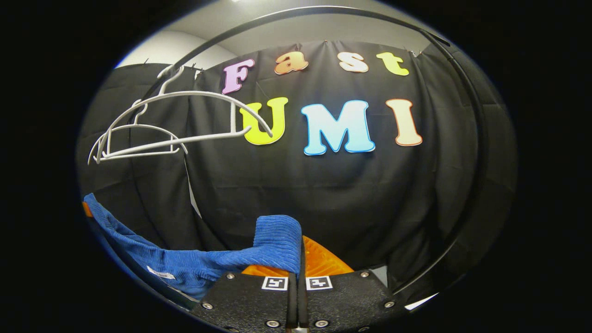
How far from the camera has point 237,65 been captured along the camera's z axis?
767 millimetres

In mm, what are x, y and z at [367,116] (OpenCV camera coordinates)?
(351, -304, 635)

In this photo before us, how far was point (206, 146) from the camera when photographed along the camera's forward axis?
2.624 feet

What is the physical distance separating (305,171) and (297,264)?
24.30 inches

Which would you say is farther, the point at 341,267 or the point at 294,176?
the point at 294,176

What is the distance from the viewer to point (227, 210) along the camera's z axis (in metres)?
0.810

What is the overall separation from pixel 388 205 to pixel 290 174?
1.776ft

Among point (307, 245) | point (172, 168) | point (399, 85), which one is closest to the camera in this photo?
point (307, 245)

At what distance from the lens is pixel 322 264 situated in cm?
8.7

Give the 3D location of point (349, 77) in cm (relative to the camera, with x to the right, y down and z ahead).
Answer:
(28.9, -58.3, 63.8)

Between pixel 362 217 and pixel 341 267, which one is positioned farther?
pixel 362 217

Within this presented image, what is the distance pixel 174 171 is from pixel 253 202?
61.6 centimetres

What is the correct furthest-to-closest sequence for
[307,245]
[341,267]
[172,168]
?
[172,168] → [307,245] → [341,267]

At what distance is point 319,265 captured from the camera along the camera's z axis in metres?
0.087

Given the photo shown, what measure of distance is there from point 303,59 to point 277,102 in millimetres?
410

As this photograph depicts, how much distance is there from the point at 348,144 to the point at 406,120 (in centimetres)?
38.1

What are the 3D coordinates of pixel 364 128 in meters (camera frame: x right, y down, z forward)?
(0.326, -0.227, 0.642)

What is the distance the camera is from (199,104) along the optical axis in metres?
0.786

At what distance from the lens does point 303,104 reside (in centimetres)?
70.5

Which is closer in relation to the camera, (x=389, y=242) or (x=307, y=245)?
(x=307, y=245)

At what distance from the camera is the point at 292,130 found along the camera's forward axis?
71.2cm

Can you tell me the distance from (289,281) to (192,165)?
1.056 m

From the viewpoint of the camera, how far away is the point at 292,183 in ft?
2.349
